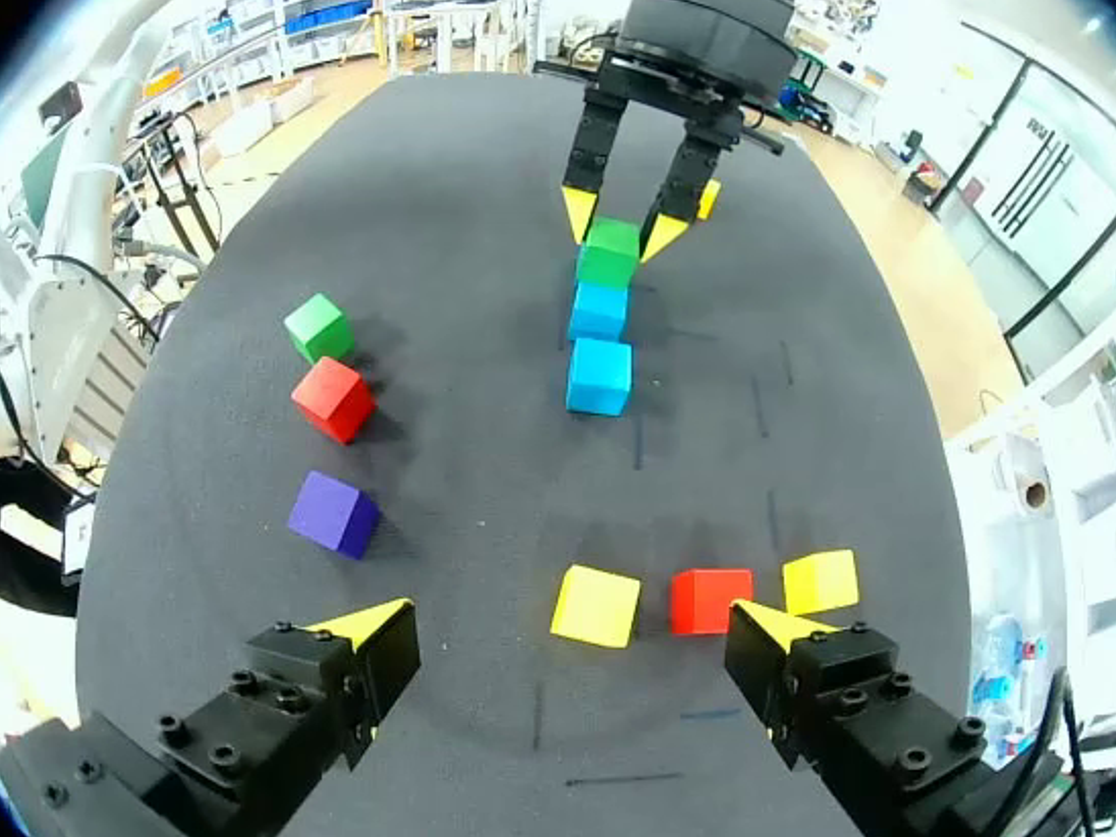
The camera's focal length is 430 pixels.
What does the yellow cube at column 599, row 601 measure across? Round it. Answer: 0.03 m, roughly.
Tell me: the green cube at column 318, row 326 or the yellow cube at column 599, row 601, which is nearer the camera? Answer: Going with the yellow cube.
